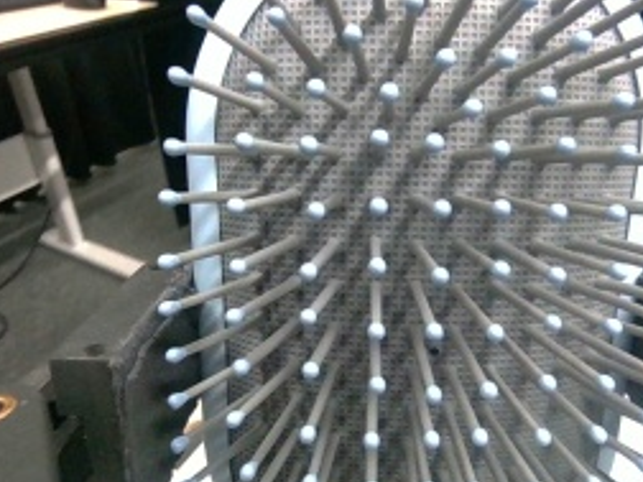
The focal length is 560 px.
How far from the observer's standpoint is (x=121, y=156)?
7.944 feet

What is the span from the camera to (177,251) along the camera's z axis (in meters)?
1.800

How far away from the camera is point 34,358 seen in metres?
1.425

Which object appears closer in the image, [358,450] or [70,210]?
[358,450]

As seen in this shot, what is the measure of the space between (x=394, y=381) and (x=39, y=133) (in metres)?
1.731

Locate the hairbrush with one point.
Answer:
[435,258]

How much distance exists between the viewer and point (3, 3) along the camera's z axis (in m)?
1.254

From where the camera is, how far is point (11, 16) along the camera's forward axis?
3.992 ft

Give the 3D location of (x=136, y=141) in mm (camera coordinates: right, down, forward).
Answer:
(-790, -428, 2452)

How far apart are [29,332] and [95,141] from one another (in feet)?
3.284

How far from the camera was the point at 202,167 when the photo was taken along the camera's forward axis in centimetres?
9.6

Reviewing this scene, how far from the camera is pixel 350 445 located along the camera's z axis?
3.67 inches

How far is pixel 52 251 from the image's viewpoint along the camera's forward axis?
1.825 m

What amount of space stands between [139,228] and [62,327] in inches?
19.68

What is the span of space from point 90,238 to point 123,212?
0.180 meters

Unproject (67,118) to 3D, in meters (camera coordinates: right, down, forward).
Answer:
(-0.930, -0.451, 2.114)
